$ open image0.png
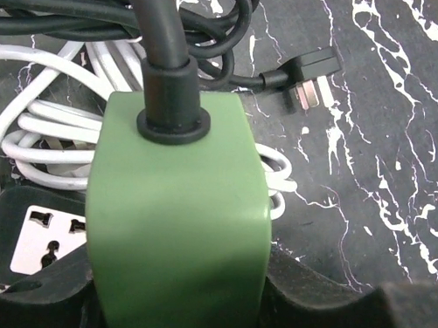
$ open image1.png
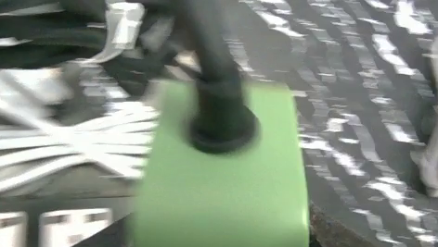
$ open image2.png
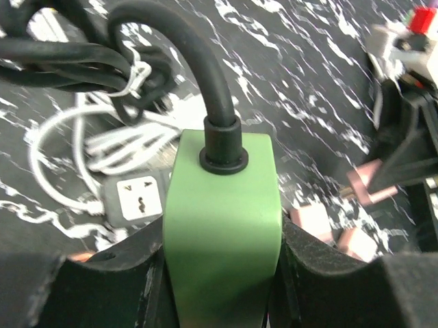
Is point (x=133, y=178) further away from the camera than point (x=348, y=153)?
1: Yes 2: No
2
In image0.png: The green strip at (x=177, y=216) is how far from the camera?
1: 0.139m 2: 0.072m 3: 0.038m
2
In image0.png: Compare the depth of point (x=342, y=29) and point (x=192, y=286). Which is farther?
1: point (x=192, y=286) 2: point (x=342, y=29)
2
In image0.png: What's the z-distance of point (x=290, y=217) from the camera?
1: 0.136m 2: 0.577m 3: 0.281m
3
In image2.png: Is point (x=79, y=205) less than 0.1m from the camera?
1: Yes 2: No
2
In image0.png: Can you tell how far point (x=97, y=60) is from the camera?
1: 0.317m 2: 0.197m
2
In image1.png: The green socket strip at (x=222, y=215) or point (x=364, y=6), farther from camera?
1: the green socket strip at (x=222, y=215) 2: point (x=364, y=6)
2
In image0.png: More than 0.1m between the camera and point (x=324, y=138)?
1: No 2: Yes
2
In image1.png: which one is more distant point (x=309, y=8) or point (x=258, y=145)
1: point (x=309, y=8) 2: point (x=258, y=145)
1
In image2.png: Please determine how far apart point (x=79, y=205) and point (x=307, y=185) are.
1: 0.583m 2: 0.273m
2
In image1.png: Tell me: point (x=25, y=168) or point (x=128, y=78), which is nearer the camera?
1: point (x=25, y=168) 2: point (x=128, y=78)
1
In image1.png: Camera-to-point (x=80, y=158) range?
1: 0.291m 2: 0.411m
1
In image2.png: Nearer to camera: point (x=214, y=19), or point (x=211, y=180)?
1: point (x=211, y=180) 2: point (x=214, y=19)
1
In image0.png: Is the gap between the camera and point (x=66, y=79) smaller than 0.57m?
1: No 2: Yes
2
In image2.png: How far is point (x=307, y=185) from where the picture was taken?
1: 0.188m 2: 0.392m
2
